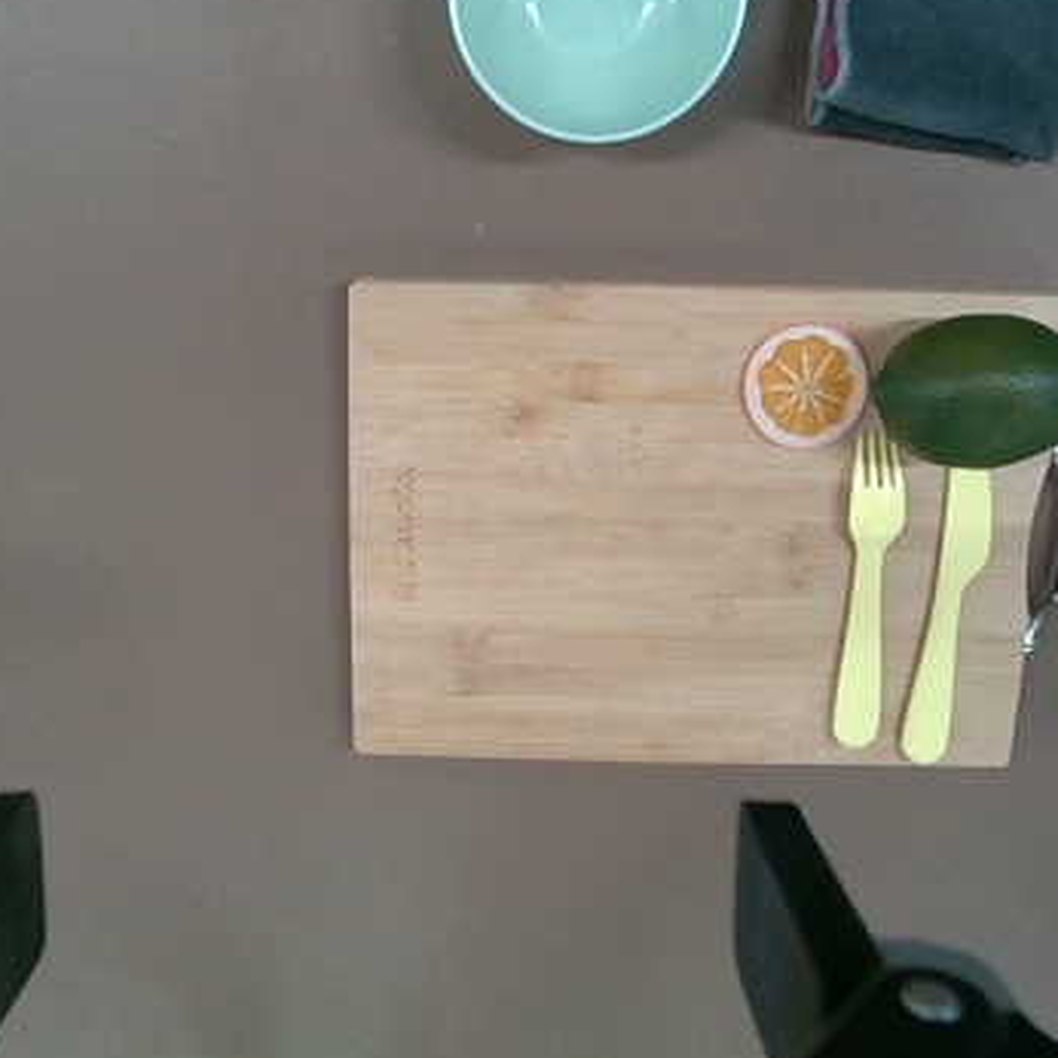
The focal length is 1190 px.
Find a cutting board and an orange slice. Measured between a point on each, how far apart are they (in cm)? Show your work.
Cutting board: pixel (597, 576), depth ≈ 57.0 cm
Orange slice: pixel (808, 380), depth ≈ 54.1 cm
Difference in the image plane ≈ 13.2 cm
Depth difference = 57.0 - 54.1 = 2.9 cm
Distance = sqrt(difference in the image plane^2 + depth difference^2) = sqrt(13.2^2 + 2.9^2) = 13.5 cm
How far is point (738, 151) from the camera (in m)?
0.536
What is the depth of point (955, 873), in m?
0.612
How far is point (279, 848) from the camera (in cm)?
62.0
